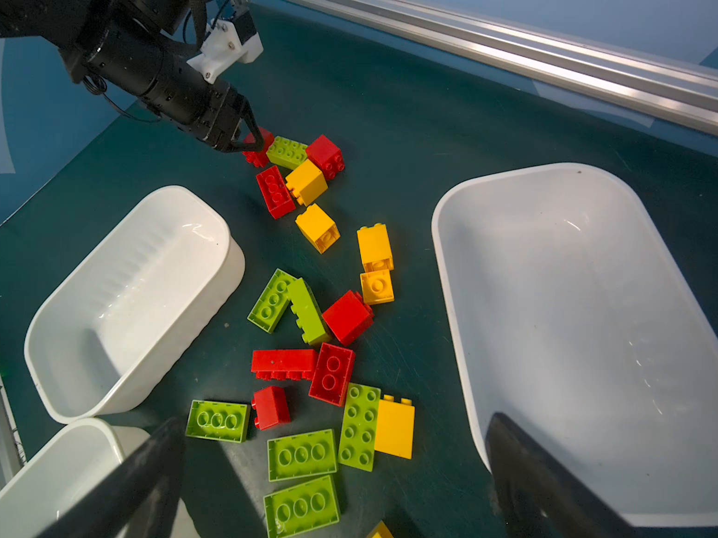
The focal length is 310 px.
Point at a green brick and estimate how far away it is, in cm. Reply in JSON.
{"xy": [300, 507], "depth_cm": 27.1}
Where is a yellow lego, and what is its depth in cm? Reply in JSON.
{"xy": [396, 413], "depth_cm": 27.6}
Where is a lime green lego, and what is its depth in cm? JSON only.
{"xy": [217, 421], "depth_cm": 31.7}
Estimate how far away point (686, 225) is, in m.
0.294
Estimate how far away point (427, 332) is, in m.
0.311
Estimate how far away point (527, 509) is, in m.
0.076
